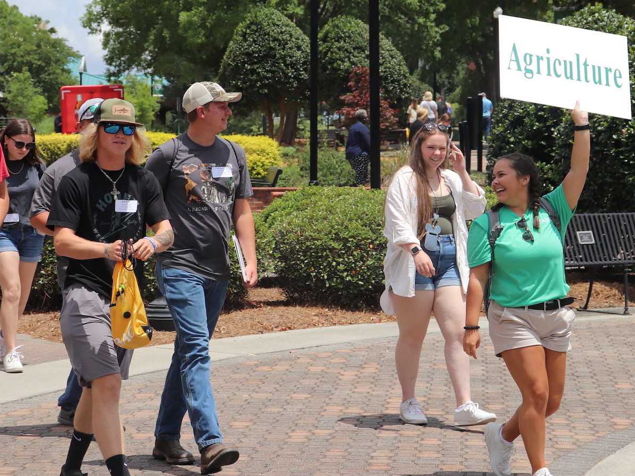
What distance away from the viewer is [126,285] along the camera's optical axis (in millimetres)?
4296

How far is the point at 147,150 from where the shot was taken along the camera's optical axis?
4749mm

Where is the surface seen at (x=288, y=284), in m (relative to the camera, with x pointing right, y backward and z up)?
(-0.30, -10.15, -0.48)

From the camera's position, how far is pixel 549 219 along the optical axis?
465 cm

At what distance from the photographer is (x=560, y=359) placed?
457 centimetres

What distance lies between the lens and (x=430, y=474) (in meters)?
4.89

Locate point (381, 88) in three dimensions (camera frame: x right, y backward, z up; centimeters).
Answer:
(204, -3091, 475)

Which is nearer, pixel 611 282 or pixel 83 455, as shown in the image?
pixel 83 455

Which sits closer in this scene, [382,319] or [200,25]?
[382,319]

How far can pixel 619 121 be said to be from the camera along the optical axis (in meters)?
10.4

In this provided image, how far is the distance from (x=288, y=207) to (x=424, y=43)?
1291 inches

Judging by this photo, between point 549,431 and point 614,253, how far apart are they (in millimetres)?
4954

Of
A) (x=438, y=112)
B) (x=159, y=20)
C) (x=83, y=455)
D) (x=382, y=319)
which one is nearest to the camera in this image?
(x=83, y=455)

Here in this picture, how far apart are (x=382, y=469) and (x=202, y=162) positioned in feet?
5.98

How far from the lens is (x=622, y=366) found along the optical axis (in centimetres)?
751

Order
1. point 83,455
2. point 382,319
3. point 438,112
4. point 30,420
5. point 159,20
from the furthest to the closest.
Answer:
point 159,20
point 438,112
point 382,319
point 30,420
point 83,455

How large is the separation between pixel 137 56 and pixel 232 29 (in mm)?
9873

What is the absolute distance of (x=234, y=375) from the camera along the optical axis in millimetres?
7220

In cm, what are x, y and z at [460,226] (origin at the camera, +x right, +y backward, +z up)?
(86, -585, 7)

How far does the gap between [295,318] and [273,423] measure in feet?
11.6

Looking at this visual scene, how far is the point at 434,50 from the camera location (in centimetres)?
4344

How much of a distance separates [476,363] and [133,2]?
3899 centimetres

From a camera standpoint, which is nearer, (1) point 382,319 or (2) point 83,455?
(2) point 83,455
